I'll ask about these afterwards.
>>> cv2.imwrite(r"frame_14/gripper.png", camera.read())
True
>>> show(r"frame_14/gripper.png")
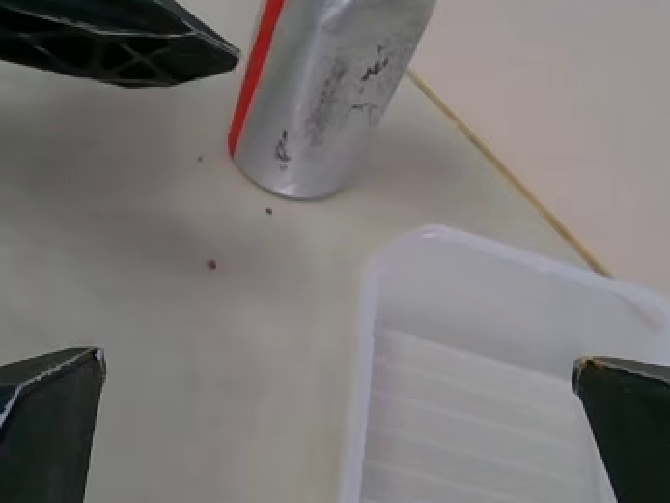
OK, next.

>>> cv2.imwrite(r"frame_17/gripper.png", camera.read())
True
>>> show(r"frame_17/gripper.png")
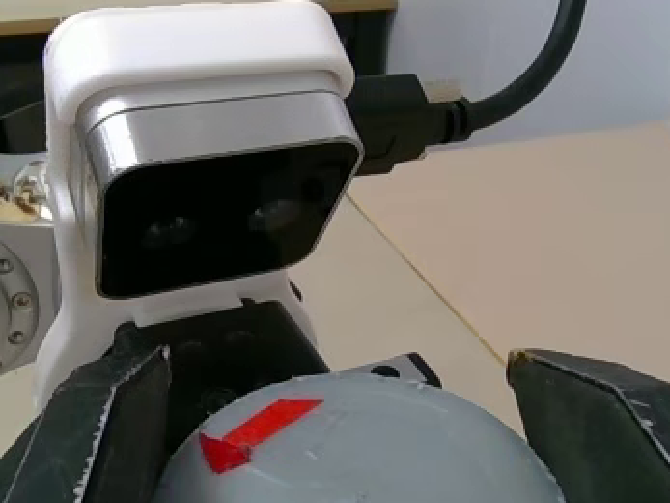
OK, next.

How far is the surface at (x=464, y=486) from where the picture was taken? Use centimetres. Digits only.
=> 8.3
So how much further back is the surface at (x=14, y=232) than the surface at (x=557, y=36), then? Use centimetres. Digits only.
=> 3.6
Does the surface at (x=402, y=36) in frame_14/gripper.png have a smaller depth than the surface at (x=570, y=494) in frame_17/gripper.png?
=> No
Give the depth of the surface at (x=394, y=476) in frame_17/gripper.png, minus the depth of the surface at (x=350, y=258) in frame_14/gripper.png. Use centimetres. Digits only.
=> -20.8
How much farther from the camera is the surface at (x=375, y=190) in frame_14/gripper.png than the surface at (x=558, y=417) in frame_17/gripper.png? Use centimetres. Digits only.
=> 23.2
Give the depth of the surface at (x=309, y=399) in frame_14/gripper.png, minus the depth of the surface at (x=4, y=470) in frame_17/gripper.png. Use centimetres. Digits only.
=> 17.8
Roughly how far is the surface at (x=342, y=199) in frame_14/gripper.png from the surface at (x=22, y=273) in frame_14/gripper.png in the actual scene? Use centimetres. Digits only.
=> 13.1
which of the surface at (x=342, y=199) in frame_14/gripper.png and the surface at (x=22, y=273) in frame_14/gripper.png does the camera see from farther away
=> surface at (x=342, y=199) in frame_14/gripper.png
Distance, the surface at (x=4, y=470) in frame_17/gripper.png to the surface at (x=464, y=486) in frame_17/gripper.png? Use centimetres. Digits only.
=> 4.8
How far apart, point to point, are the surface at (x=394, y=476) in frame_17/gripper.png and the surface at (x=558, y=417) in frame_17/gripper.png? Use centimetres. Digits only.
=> 2.2
